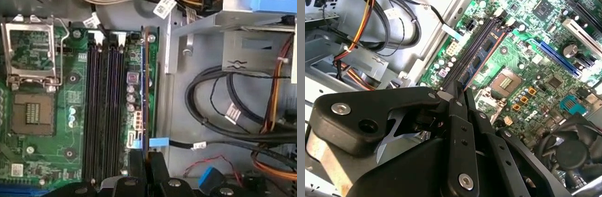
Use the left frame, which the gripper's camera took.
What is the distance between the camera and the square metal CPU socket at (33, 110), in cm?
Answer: 29.6
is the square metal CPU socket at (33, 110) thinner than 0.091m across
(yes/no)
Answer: yes
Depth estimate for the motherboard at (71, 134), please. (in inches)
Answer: 11.8
